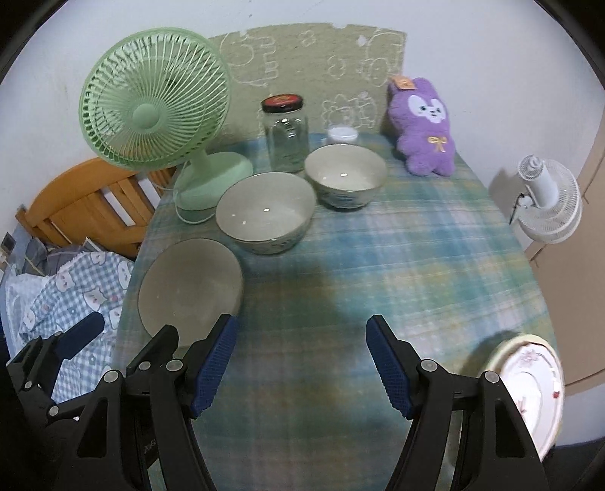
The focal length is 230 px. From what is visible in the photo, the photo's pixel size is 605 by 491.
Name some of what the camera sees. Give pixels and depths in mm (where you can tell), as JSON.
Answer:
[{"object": "green desk fan", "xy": [151, 106], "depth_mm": 182}, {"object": "small white lid", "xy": [341, 133], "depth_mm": 363}, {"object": "purple plush", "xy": [426, 127], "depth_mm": 341}, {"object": "stacked plates", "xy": [530, 392]}, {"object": "white floor fan", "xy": [548, 199]}, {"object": "glass jar", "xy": [286, 132]}]

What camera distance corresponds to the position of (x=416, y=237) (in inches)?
12.54

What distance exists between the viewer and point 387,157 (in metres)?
0.44

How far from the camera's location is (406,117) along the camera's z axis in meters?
0.35

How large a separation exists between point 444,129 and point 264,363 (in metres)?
0.50

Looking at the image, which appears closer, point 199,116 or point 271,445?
point 271,445

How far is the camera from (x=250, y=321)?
268 millimetres

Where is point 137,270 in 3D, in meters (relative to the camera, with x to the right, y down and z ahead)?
(-0.274, 0.020, 0.322)

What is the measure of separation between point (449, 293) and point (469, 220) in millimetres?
165

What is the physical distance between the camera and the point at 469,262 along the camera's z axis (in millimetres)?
285

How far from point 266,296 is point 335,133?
11.62 inches

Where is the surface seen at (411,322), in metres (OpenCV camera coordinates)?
(0.132, 0.077, 0.250)

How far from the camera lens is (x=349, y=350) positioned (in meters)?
0.24

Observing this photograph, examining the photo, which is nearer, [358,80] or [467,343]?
[467,343]

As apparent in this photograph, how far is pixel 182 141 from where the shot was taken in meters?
0.25

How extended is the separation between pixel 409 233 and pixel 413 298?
107 mm

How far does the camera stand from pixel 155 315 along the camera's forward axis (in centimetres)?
21.4

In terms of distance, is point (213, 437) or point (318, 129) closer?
point (213, 437)
